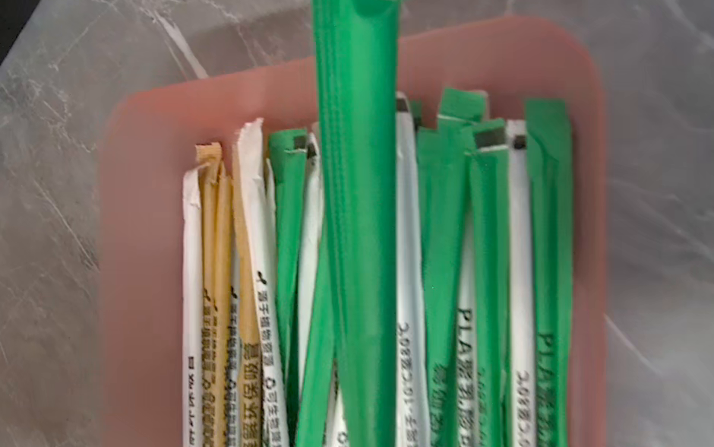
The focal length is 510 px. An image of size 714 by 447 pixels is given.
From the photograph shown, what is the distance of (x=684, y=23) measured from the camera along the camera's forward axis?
0.478 ft

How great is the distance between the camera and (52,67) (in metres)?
0.302

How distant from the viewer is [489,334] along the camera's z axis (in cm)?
16.0

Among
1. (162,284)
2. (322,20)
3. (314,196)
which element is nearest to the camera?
(322,20)

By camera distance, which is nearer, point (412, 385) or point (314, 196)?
point (412, 385)

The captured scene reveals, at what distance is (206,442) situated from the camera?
22.7 centimetres

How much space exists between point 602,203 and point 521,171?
27 millimetres

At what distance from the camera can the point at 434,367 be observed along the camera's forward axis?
168mm

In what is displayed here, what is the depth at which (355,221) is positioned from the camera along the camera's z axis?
0.272 feet

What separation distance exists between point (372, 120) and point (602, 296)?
4.35 inches

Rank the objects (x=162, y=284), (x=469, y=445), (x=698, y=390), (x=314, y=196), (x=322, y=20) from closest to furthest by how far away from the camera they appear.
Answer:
1. (x=322, y=20)
2. (x=698, y=390)
3. (x=469, y=445)
4. (x=314, y=196)
5. (x=162, y=284)

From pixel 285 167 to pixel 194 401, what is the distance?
0.107 metres

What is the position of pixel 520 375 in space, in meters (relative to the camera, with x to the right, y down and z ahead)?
(0.051, 0.044, 0.154)

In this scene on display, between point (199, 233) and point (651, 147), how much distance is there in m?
0.182

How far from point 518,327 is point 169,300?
0.516 ft

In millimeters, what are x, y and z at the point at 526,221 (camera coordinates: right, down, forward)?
(53, 0, 157)

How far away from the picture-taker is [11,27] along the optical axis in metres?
0.314

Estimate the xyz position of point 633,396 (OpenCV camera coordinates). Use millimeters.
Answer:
(84, 49, 149)

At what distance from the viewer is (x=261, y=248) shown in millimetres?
203

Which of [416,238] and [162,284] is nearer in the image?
[416,238]

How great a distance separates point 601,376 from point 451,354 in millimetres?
47

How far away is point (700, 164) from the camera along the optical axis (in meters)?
0.142

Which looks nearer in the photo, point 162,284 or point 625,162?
point 625,162
